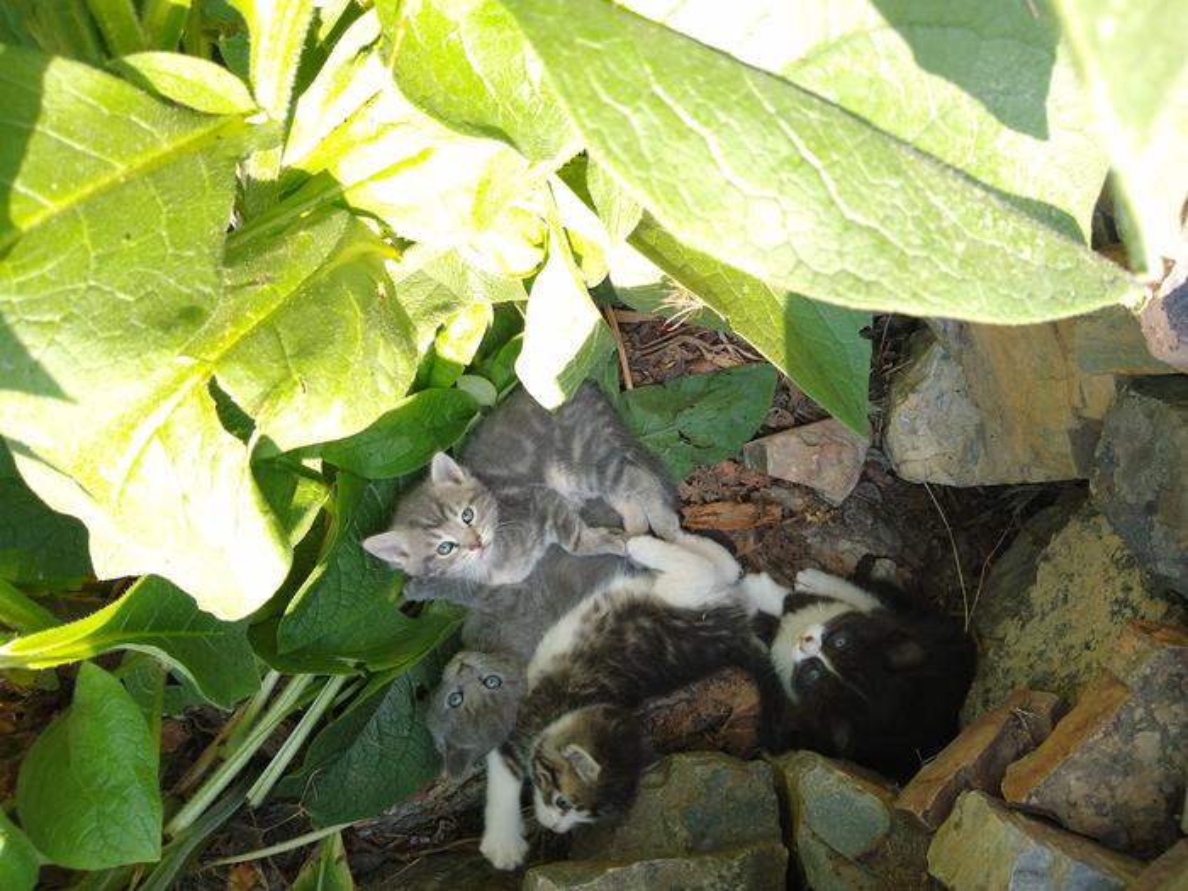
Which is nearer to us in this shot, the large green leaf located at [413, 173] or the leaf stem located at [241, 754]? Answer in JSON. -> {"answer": "large green leaf"}
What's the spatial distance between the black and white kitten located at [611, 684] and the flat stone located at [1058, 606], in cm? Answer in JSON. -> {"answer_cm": 30.9}
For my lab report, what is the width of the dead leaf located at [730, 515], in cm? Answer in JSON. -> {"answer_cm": 2.1}
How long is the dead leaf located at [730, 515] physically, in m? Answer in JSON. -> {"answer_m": 0.070}
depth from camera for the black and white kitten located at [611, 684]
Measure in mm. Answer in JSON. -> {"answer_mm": 1255}
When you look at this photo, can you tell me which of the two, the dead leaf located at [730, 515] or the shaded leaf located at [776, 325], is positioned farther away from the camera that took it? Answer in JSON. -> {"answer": "dead leaf"}
